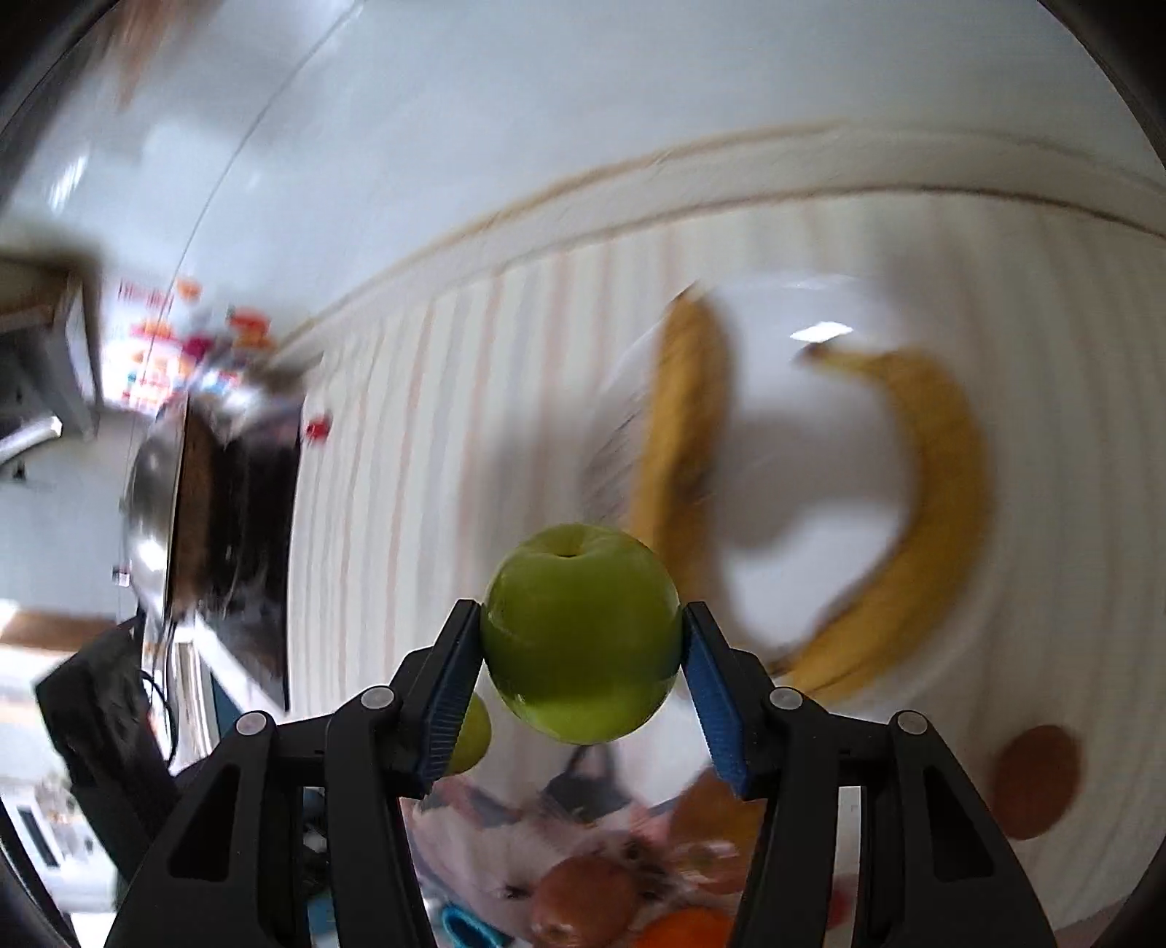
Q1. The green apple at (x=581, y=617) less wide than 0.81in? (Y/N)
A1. N.

